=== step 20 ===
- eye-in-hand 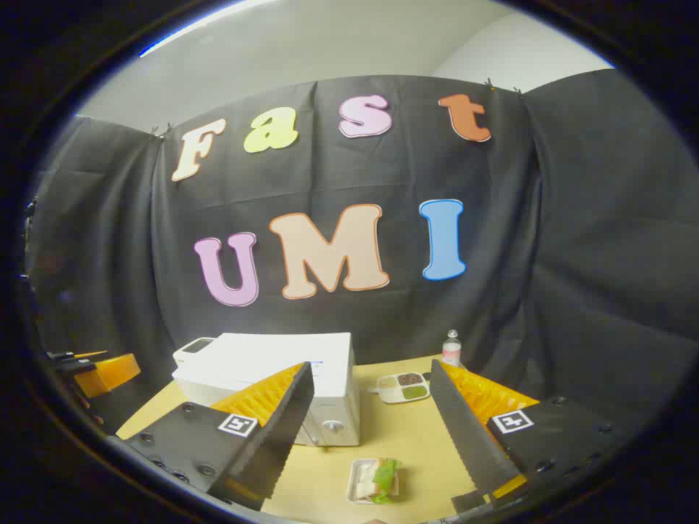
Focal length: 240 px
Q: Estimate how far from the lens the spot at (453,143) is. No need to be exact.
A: Roughly 70 cm
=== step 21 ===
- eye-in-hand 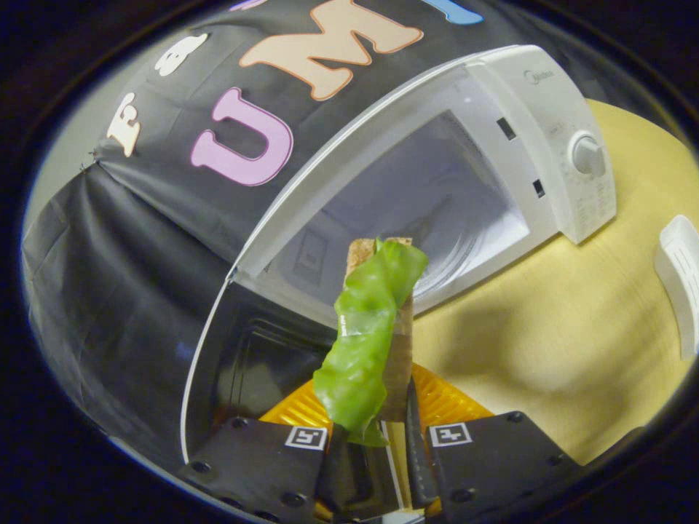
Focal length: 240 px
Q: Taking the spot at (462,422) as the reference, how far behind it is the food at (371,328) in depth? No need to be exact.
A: Roughly 4 cm
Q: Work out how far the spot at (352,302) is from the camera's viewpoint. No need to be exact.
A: Roughly 11 cm
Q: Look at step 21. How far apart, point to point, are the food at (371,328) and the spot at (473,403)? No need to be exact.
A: Roughly 6 cm
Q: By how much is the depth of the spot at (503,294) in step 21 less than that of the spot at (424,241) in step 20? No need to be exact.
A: 50 cm
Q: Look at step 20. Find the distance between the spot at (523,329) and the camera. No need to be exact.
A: Roughly 75 cm
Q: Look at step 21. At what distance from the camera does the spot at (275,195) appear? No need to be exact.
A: Roughly 65 cm
